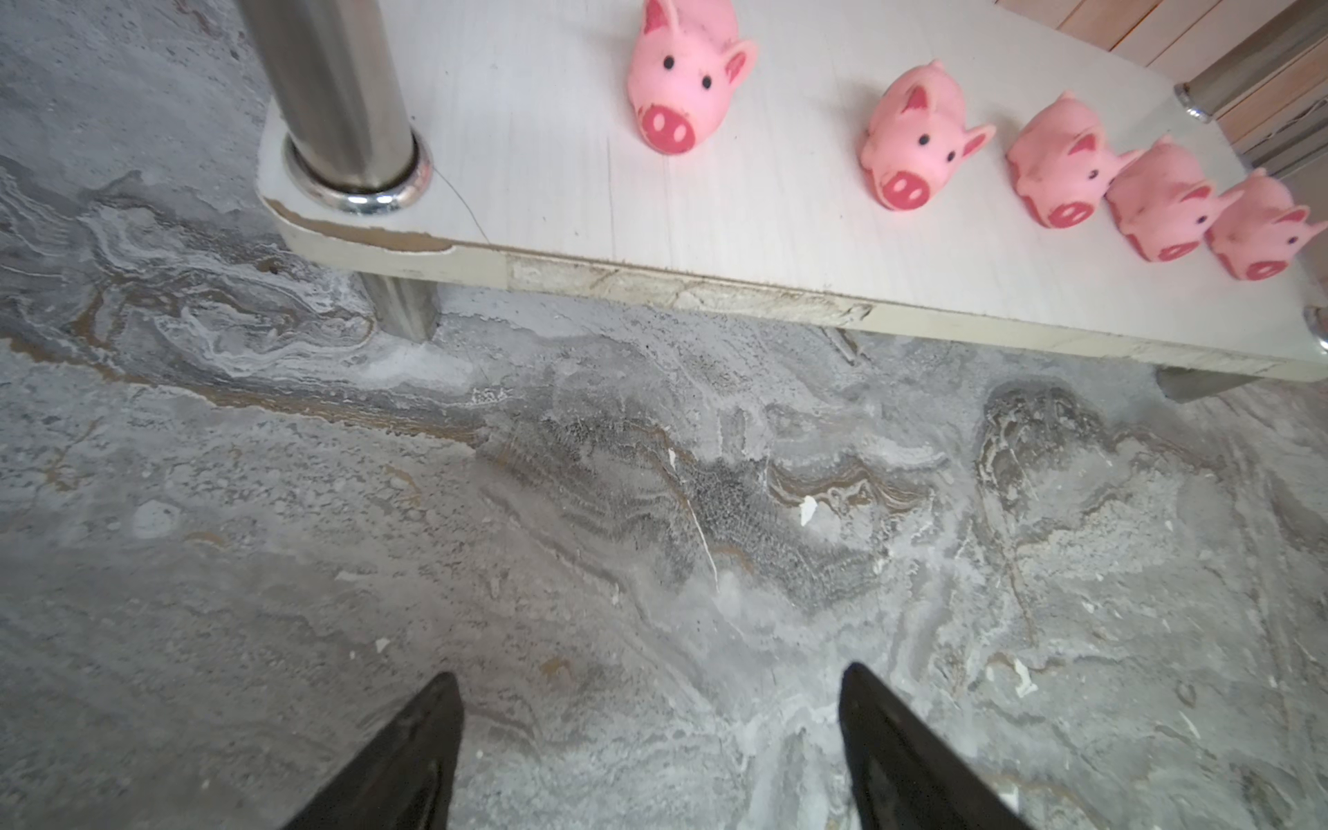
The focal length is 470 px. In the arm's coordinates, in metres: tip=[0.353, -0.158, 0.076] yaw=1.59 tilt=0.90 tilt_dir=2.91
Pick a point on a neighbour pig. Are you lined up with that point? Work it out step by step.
Neighbour pig: pixel (1164, 200)
Going straight down, the gripper lands at: (594, 667)
Gap right in the image: about 0.222 m
Gap up in the image: about 0.169 m
Image right, in the arm's axes = (cos(yaw), sin(yaw)) = (cos(1.59), sin(1.59)) = (-0.019, 1.000)
Image up, in the arm's axes = (-sin(yaw), cos(yaw)) = (-1.000, -0.019)
Move = gap right * image right + gap up * image up = 0.222 * (-0.019, 1.000) + 0.169 * (-1.000, -0.019) = (-0.173, 0.219) m
Goal = tip + move = (0.353, -0.158) + (-0.173, 0.219) = (0.180, 0.061) m
Distance to move = sqrt((-0.173)^2 + 0.219^2) = 0.279 m
Lined up (within 0.02 m)? 0.279 >= 0.02, so no
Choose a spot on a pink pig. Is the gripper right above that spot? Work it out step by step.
Pink pig: pixel (694, 61)
Going straight down, the gripper lands at: (594, 667)
Gap right in the image: about 0.003 m
Gap up in the image: about 0.141 m
Image right, in the arm's axes = (cos(yaw), sin(yaw)) = (cos(1.59), sin(1.59)) = (-0.019, 1.000)
Image up, in the arm's axes = (-sin(yaw), cos(yaw)) = (-1.000, -0.019)
Move = gap right * image right + gap up * image up = 0.003 * (-0.019, 1.000) + 0.141 * (-1.000, -0.019) = (-0.141, 0.000) m
Goal = tip + move = (0.353, -0.158) + (-0.141, 0.000) = (0.212, -0.158) m
Distance to move = sqrt((-0.141)^2 + 0.000^2) = 0.141 m
Lined up (within 0.02 m)? 0.141 >= 0.02, so no
